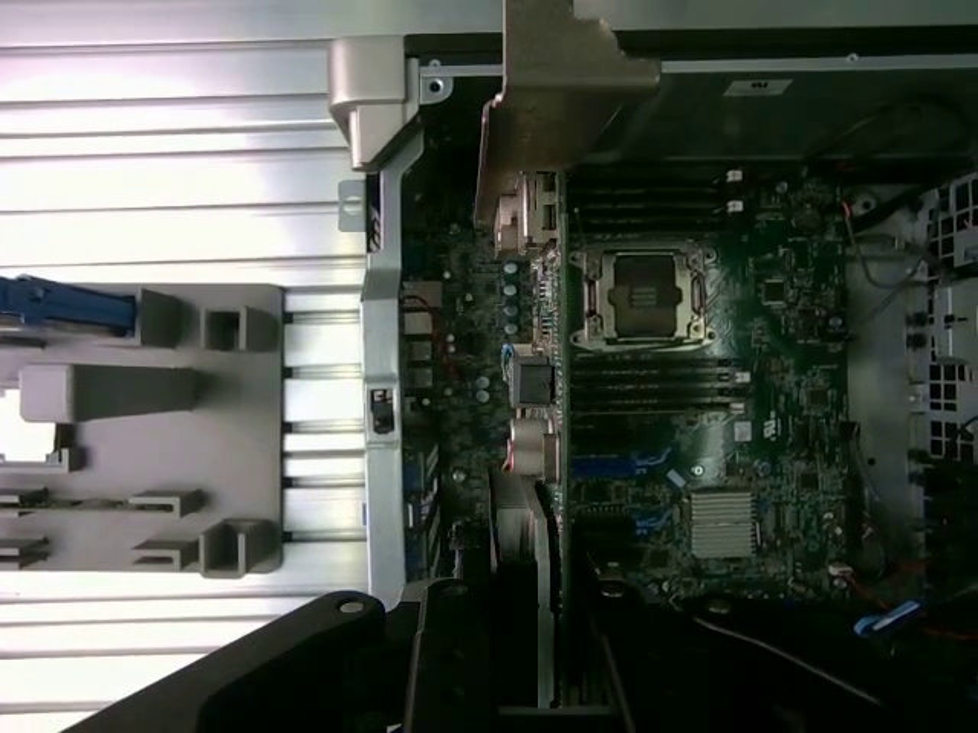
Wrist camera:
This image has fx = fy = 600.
1. Do you know how wide the silver bracket at (375,83) is? No need to be exact.
about 4 centimetres
2. What's the biggest dimension of the silver bracket at (375,83)? No need to be exact.
about 6 centimetres
3. Please identify which of the CPU socket at (644,289) and the silver bracket at (375,83) is nearest the camera.
the silver bracket
